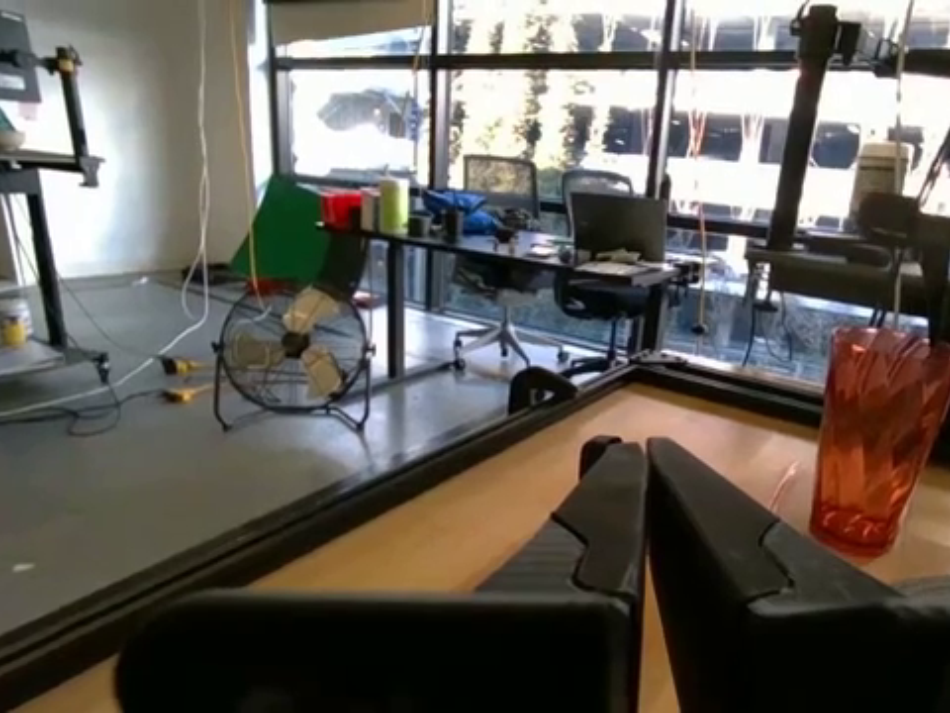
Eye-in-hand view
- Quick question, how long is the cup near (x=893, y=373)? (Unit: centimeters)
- 17 centimeters.
